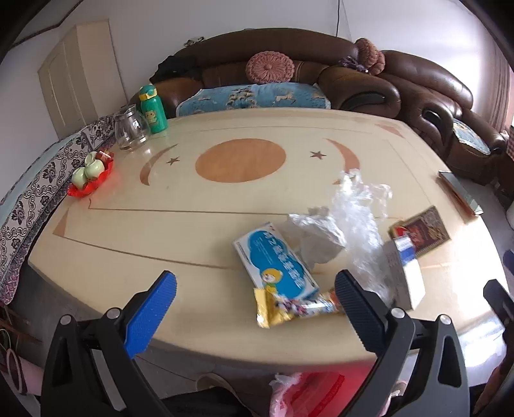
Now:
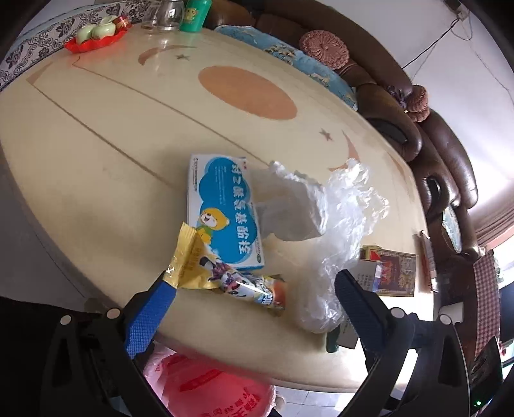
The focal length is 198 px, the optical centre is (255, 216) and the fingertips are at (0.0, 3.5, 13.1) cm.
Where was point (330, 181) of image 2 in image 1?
[334, 202]
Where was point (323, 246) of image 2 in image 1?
[351, 251]
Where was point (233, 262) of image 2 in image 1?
[297, 295]
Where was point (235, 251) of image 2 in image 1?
[295, 288]
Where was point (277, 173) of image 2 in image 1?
[294, 223]
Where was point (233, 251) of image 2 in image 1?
[294, 289]
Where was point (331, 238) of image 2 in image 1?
[353, 243]
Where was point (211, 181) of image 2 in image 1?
[256, 252]
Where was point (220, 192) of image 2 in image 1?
[266, 256]
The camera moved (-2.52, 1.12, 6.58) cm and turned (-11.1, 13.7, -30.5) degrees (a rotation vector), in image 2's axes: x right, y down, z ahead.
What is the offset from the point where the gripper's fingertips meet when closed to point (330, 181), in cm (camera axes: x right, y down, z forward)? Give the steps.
Match in image 1: (334, 202)
Lens distortion: small
Without the rotation = (334, 202) rotated by (11.1, -13.7, 30.5) degrees = (292, 195)
Parallax in x = 292 - 330 = -38 px
Pixels from centre = 292 - 255 = 37 px
Depth = (focal length · move right - pixels from centre · move ahead) / parallax = (198 · (-2.52) - 37 · 6.58) / (-38) = (-498.96 - 243.46) / (-38) = -742.42 / (-38) = 19.5 cm
Right of the camera ≈ 7.9 cm
Down from the camera ≈ -3.6 cm
From the fingertips = (right, down, depth) - fingertips = (7.9, -3.6, 19.5) - (0.0, 3.5, 13.1) = (7.9, -7.1, 6.4) cm
Between the fingers? no
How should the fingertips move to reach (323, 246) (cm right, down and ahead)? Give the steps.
Match in image 1: (351, 251)
Lens distortion: too large to triangulate
Estimated depth ≈ 15.8 cm
Right of the camera ≈ 5.8 cm
Down from the camera ≈ 2.5 cm
From the fingertips = (right, down, depth) - fingertips = (5.8, 2.5, 15.8) - (0.0, 3.5, 13.1) = (5.8, -1.0, 2.7) cm
Between the fingers? no
